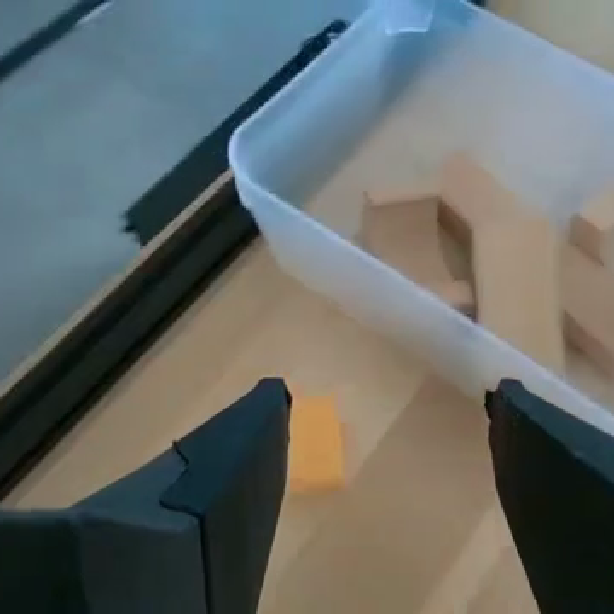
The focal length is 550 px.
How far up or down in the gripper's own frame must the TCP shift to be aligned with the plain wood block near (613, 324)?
Down by 1.1 inches.

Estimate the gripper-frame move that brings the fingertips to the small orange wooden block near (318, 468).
Left by 0.7 inches; down by 2.5 inches; forward by 2.7 inches.

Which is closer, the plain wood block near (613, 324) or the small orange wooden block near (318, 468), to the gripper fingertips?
The small orange wooden block.

